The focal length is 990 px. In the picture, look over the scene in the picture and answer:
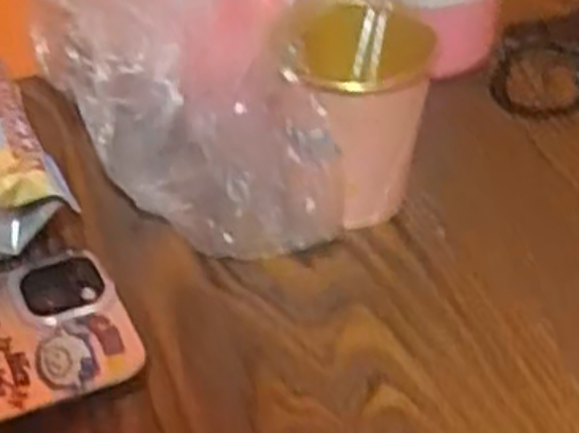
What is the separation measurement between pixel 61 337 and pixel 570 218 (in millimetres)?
210

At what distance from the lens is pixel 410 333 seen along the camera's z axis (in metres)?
0.372

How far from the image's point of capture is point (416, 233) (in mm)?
416

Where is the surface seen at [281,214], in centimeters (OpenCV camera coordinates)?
(-0.3, -0.1, 39.1)

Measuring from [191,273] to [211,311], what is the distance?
0.080 ft

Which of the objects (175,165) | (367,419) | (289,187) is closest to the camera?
(367,419)

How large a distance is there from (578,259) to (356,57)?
11.8 cm

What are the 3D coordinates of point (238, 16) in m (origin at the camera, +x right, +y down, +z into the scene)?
(-0.023, -0.090, 0.442)

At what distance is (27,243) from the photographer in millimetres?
411

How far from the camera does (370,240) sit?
0.415m

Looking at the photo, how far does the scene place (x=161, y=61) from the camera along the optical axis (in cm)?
41.3

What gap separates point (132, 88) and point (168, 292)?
8.8cm

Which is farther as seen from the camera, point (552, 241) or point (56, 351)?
point (552, 241)

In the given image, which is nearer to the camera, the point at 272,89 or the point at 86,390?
the point at 86,390

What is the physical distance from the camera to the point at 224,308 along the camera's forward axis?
390 millimetres

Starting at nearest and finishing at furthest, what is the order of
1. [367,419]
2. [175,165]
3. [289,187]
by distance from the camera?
[367,419], [289,187], [175,165]

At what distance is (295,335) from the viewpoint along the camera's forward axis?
37.7cm

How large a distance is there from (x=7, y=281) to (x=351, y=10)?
6.99 inches

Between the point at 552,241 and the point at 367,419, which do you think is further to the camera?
the point at 552,241

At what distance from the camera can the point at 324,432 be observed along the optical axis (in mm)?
341

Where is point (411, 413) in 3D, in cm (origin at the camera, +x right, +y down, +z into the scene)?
(4.1, 6.7, 34.6)

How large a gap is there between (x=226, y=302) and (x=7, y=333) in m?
0.086

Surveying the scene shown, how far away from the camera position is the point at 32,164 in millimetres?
395
